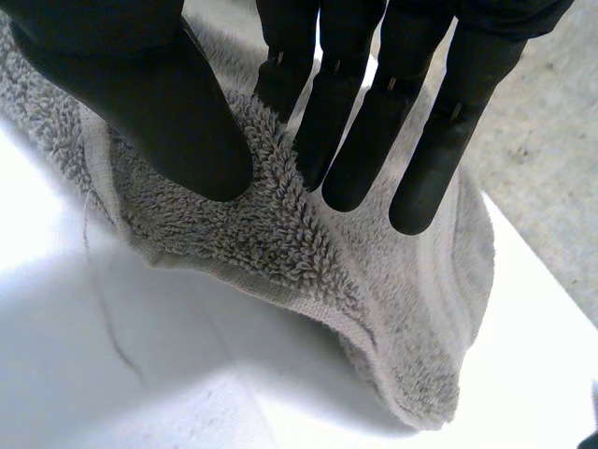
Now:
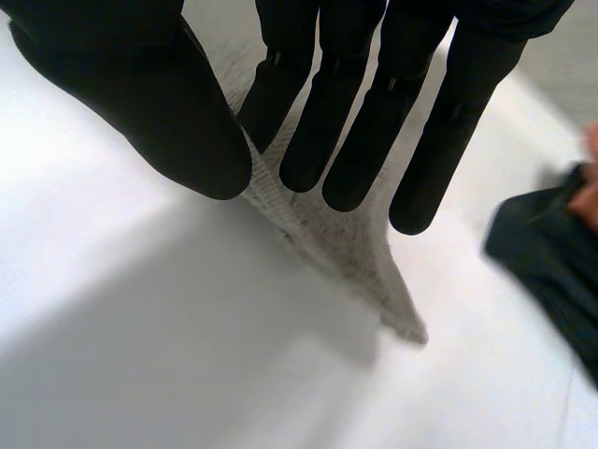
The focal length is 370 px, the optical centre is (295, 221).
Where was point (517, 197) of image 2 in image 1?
[592, 443]
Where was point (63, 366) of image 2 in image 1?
out of view
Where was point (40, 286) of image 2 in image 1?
out of view
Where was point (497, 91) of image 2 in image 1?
[533, 279]
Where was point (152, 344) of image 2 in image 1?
out of view
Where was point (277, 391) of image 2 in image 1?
out of view
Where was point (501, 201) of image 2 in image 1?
[578, 448]
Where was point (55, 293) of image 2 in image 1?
out of view
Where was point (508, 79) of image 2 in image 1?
[537, 264]
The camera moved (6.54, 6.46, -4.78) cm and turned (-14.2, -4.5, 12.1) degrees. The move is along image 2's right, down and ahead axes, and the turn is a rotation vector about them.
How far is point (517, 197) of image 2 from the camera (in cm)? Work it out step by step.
In image 1: (592, 443)
Lens distortion: small
Corrected for the turn = (592, 443) rotated by (14.2, 4.5, -12.1) degrees = (643, 278)
Shift in x = 643 − 517 = 126 px
Pixels from centre = 643 − 295 = 348 px
Depth = (focal length × move right − pixels from centre × move ahead) ÷ shift = (370 × 6.54 − 348 × (-4.78)) ÷ 126 = (2419.8 − (-1663.44)) ÷ 126 = 4083.24 ÷ 126 = 32.4 cm
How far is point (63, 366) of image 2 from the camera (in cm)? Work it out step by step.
In image 1: out of view, so can't triangulate
Depth by eye ≈ 13.0 cm
